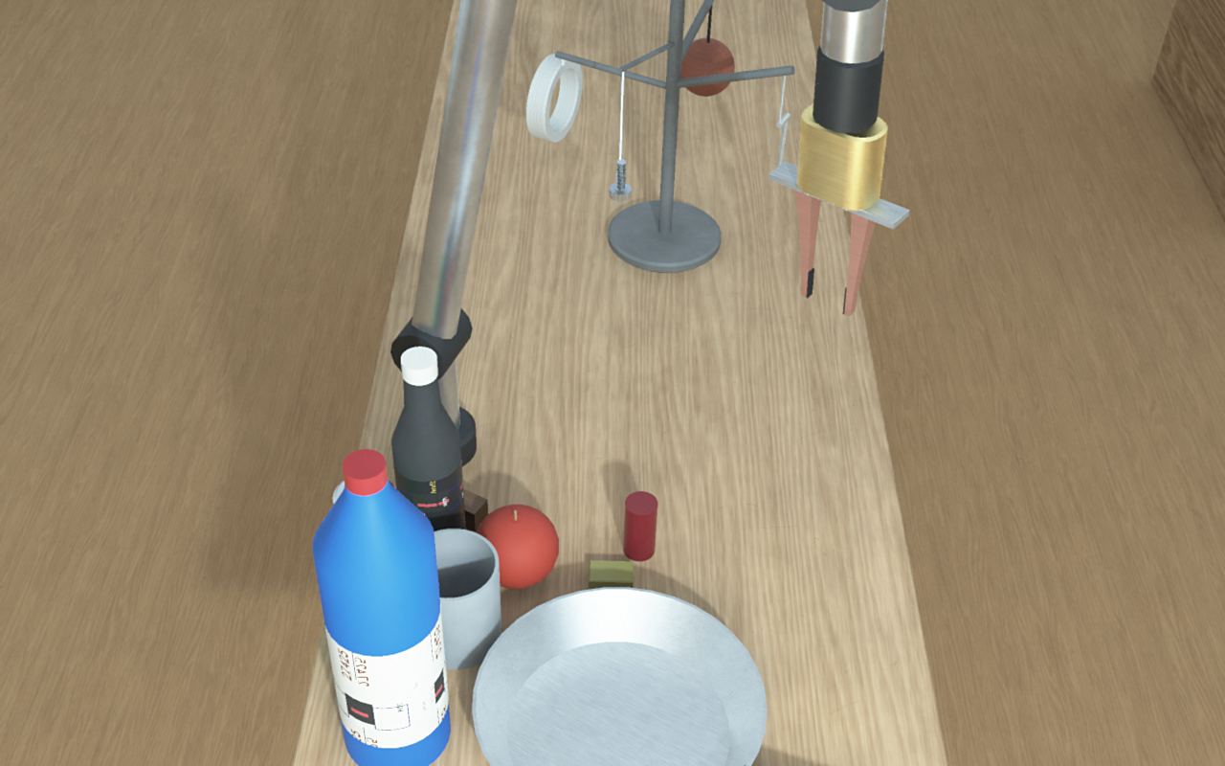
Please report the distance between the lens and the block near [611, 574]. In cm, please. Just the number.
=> 132
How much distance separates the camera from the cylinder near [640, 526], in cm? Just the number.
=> 132
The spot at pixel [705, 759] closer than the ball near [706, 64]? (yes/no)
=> yes
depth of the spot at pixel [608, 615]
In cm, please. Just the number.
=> 127
